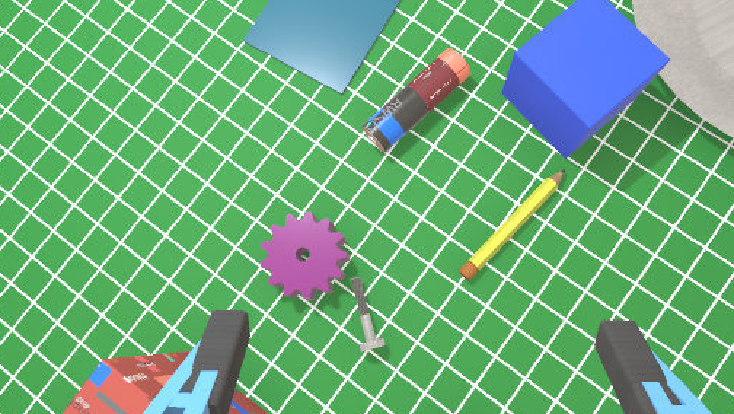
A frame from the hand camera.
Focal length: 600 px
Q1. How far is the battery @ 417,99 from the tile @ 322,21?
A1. About 8.8 centimeters.

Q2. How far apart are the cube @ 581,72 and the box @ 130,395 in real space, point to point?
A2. About 26.1 centimeters.

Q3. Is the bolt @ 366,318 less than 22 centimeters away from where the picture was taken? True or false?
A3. False.

